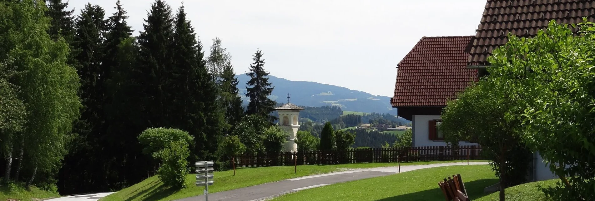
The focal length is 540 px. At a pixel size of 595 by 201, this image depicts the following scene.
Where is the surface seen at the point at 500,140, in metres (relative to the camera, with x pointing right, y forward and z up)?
(5.41, 14.52, -1.06)

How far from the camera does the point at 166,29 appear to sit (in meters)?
47.1

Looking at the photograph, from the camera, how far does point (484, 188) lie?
1781 centimetres

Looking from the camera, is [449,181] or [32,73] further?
[32,73]

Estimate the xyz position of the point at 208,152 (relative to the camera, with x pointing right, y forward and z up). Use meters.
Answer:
(-7.25, 44.28, -4.26)

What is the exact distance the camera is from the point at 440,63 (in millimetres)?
40094

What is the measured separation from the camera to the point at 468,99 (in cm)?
1439

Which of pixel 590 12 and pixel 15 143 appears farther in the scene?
pixel 15 143

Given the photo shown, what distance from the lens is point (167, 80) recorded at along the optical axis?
45719 mm

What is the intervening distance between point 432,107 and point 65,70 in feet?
83.9

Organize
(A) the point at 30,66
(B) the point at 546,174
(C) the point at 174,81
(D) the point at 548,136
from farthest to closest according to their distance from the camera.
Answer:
(C) the point at 174,81 → (A) the point at 30,66 → (B) the point at 546,174 → (D) the point at 548,136

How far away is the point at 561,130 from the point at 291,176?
24.7 meters

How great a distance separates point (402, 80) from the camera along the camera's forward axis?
129 ft

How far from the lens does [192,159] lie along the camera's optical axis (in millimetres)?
42875

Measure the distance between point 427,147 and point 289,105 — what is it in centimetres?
1758

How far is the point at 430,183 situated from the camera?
69.7ft

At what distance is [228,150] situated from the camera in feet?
127

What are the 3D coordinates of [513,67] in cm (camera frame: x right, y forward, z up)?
(433, 1093, 66)

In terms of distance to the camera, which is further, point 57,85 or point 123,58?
point 123,58

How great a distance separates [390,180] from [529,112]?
16943 millimetres

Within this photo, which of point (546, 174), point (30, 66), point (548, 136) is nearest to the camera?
point (548, 136)

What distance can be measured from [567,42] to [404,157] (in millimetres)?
28245

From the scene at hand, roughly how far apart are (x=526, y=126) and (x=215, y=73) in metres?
47.4
